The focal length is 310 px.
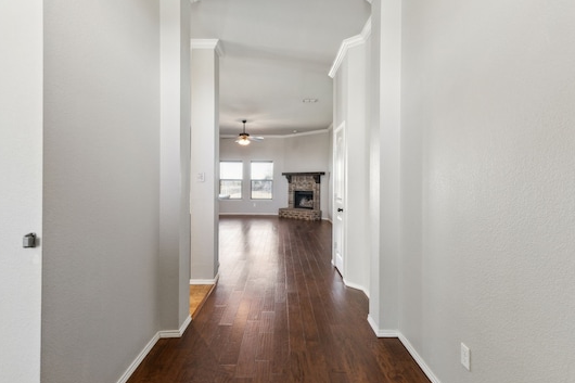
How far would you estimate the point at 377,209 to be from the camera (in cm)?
253

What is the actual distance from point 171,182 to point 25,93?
4.03ft

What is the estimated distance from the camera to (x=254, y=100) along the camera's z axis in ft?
20.6

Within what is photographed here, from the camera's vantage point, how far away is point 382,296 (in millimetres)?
2500

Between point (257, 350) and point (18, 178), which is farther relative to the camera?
point (257, 350)

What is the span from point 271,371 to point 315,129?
28.2 feet

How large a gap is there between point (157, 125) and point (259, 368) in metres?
1.84

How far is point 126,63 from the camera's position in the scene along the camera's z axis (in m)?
1.86

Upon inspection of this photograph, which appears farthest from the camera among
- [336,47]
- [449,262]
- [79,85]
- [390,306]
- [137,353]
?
[336,47]

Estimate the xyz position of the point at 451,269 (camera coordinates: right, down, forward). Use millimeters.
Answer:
(891, 422, 1728)

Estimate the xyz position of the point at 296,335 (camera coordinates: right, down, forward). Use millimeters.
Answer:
(71, 1133, 2486)

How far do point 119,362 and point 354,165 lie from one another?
9.42 feet

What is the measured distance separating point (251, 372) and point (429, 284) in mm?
1251

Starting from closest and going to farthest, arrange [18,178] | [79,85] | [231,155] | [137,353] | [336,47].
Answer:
1. [18,178]
2. [79,85]
3. [137,353]
4. [336,47]
5. [231,155]

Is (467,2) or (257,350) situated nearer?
(467,2)

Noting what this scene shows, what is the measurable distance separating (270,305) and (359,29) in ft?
9.96

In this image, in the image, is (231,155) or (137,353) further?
(231,155)

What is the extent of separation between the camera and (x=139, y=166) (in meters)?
2.04

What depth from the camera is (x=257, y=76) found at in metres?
4.87

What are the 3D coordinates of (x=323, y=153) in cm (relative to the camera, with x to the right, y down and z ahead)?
(117, -124, 1017)

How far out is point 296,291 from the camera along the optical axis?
11.5 ft

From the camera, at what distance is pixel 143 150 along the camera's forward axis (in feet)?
6.88

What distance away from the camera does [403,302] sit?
241 centimetres
